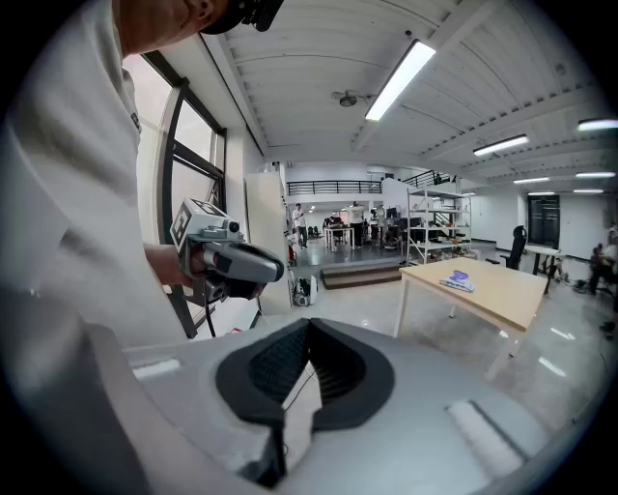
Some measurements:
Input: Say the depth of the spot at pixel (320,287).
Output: approx. 2.86 metres
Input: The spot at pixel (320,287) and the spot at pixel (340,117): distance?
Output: approx. 3.18 metres
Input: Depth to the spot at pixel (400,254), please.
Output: approx. 3.91 metres
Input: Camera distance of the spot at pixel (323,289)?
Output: approx. 2.75 metres
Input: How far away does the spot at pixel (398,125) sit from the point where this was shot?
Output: approx. 2.04 metres
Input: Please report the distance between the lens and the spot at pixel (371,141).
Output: approx. 2.77 metres
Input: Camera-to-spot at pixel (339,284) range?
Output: approx. 2.77 metres
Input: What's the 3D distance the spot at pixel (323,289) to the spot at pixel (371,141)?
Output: approx. 3.42 metres
